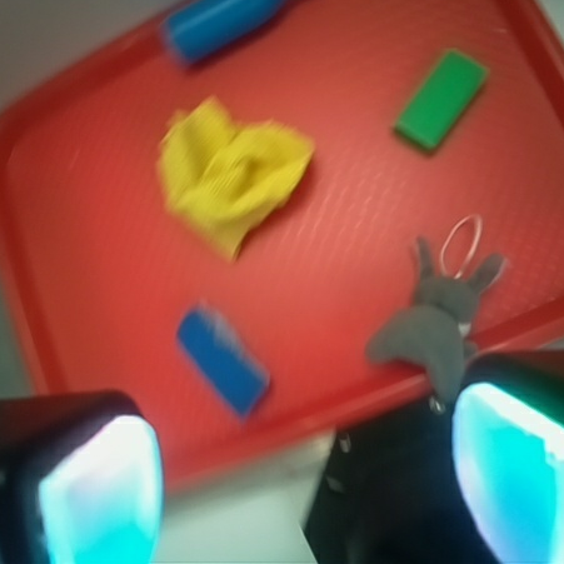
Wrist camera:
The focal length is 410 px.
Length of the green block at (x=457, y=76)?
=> 65 mm
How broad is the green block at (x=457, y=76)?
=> 30 mm
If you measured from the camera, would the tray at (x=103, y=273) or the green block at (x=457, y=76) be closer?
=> The green block
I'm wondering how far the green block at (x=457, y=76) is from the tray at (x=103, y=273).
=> 278 mm
